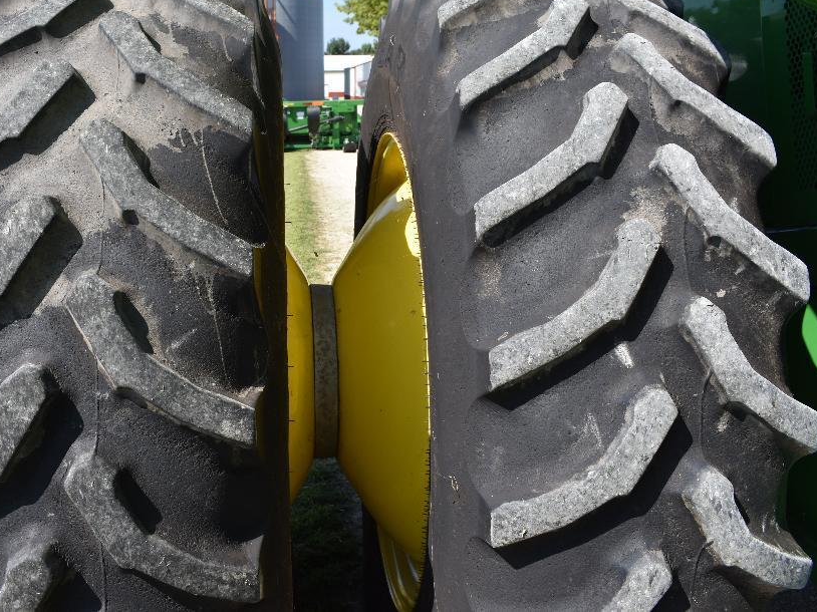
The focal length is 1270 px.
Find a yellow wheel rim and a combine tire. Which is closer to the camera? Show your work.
Yellow wheel rim: at (387, 371), depth ≈ 290.2 cm
Combine tire: at (101, 296), depth ≈ 234.7 cm
Compare the depths: 234.7 < 290.2
Closer: combine tire
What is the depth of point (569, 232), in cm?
237.7
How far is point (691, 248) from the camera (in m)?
2.35
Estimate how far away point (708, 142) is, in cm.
241.0
